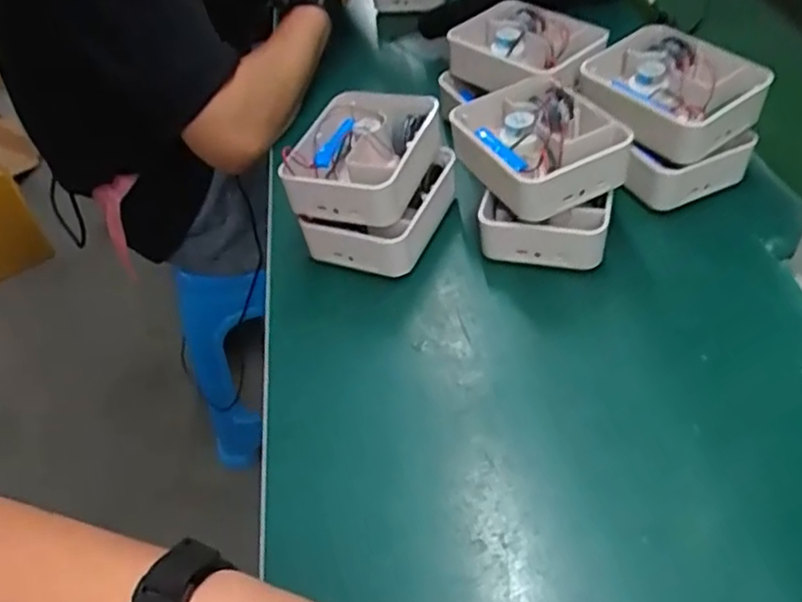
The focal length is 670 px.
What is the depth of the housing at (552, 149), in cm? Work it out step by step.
Edges: (473, 175), (610, 114)
True size ≈ 12.1 cm
Apparent size = sqrt((610 - 473)^2 + (175 - 114)^2) = 150 px
Depth = focal length * true size / apparent size = 670 * 12.1 / 150 = 54.0 cm
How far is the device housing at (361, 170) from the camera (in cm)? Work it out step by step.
Edges: (282, 153), (437, 152)
True size ≈ 12.9 cm
Apparent size = sqrt((437 - 282)^2 + (153 - 152)^2) = 155 px
Depth = focal length * true size / apparent size = 670 * 12.9 / 155 = 55.8 cm
